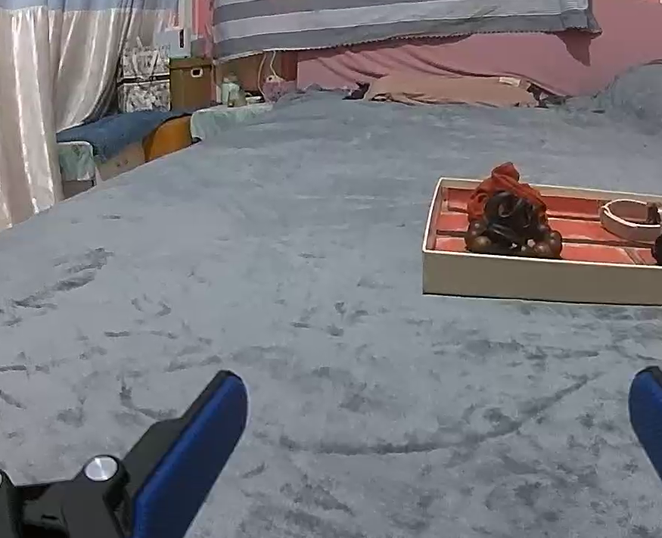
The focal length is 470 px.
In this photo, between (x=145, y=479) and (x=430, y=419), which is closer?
(x=145, y=479)

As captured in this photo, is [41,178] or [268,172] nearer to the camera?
[268,172]

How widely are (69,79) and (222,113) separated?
759 mm

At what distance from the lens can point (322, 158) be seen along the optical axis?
0.829 meters

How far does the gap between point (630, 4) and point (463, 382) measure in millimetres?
2179

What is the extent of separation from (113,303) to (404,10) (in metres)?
1.872

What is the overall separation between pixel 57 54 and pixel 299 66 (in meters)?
1.125

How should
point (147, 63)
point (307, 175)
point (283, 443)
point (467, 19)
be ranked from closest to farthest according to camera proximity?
point (283, 443) → point (307, 175) → point (467, 19) → point (147, 63)

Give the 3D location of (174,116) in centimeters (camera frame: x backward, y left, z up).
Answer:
(-200.0, 75.1, 67.7)

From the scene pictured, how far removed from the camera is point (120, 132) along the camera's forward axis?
1.740m

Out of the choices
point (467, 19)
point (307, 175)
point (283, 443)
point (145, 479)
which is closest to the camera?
point (145, 479)

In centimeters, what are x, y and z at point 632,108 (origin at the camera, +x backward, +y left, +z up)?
(-129.7, -102.5, 55.6)

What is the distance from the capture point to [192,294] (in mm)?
378

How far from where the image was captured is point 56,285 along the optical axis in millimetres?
396

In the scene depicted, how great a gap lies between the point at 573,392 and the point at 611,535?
3.87 inches

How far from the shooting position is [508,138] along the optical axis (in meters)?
0.966

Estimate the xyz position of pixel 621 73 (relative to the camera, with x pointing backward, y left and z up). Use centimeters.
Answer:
(-148.4, -113.6, 78.8)

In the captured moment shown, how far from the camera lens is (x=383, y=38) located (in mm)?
1849

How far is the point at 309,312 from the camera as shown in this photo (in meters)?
0.344

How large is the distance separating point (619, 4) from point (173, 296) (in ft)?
7.155

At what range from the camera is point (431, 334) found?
1.004 feet

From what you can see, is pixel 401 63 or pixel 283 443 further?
pixel 401 63

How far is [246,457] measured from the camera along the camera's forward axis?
222mm
